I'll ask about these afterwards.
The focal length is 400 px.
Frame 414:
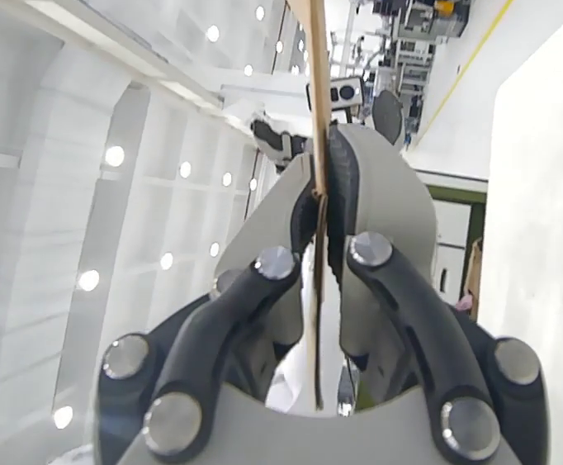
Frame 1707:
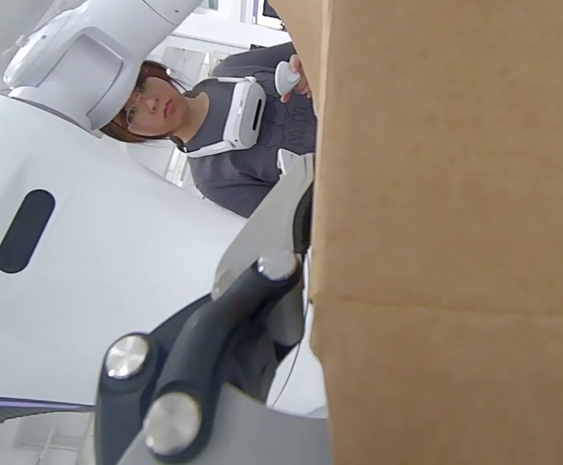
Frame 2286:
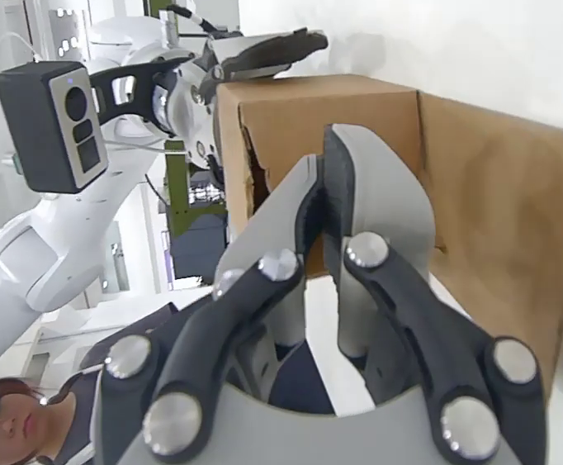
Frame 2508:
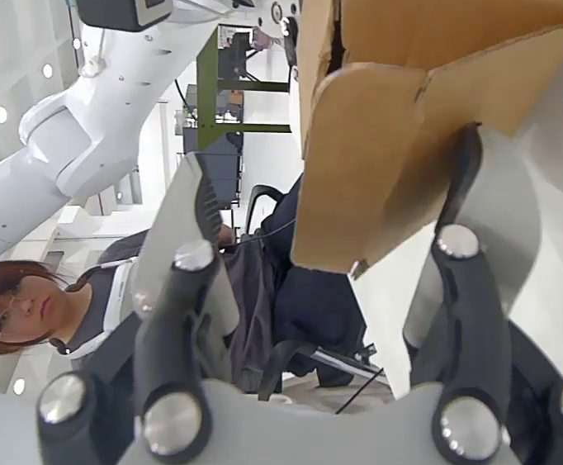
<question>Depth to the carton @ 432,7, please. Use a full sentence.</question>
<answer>The distance between the camera and the carton @ 432,7 comes out to 0.09 m.</answer>
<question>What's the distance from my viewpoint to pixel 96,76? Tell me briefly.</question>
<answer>In camera coordinates, pixel 96,76 has a depth of 0.37 m.</answer>
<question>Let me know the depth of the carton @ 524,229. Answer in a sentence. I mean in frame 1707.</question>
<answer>Looking through the camera, the carton @ 524,229 is about 0.06 m away.</answer>
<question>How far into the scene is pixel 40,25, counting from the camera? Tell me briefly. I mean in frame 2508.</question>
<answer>The distance from the camera to pixel 40,25 is 5.59 m.</answer>
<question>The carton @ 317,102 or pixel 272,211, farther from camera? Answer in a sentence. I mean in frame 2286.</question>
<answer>Checking the carton @ 317,102 against pixel 272,211, the farther from the camera turns out to be the carton @ 317,102.</answer>
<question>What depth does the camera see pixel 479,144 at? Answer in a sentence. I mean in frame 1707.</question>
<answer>From where the picture was taken, pixel 479,144 is about 0.07 m away.</answer>
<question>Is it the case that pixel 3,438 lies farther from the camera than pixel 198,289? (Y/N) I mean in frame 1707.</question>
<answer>Y</answer>
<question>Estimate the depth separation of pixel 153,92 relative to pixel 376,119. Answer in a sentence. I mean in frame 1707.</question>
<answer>The front-to-back separation from pixel 376,119 back to pixel 153,92 is 0.80 m.</answer>
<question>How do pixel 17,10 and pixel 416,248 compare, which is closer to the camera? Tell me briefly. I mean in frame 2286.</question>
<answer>Depth-wise, of pixel 17,10 and pixel 416,248, the nearer is pixel 416,248.</answer>
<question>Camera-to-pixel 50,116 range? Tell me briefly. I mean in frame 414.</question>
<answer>Along the camera's viewing axis, pixel 50,116 is 4.15 m out.</answer>
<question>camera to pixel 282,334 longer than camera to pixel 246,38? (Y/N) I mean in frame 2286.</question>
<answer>N</answer>
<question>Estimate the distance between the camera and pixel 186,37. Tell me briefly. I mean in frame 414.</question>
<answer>The camera is separated from pixel 186,37 by 5.20 m.</answer>
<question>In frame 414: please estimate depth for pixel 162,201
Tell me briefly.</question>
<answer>The image puts pixel 162,201 at a depth of 5.88 m.</answer>
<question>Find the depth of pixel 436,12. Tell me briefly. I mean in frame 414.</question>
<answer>Pixel 436,12 has a depth from the camera of 3.33 m.</answer>
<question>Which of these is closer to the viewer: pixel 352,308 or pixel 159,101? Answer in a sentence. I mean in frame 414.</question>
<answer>Of the two, pixel 352,308 and pixel 159,101, the one nearest the camera is pixel 352,308.</answer>
